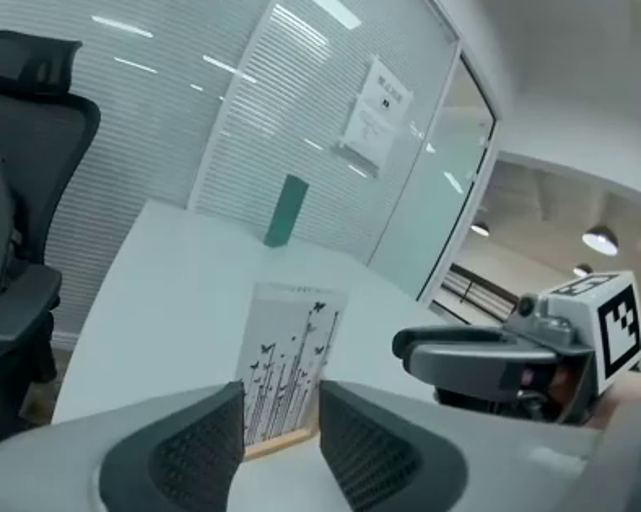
What is the depth value of point 488,233? Use meters.
=> roughly 5.24 m
What's the distance to point 327,156 from the camera position? Use meters.
=> roughly 1.10 m
Along the viewing direction, how far away is point 368,249? Use meters.
=> roughly 1.48 m
How far apart are point 155,186 and point 327,156 in real space, point to point? Use meters.
=> roughly 0.74 m
closest to cam between point 508,195 and point 155,186?
=> point 155,186
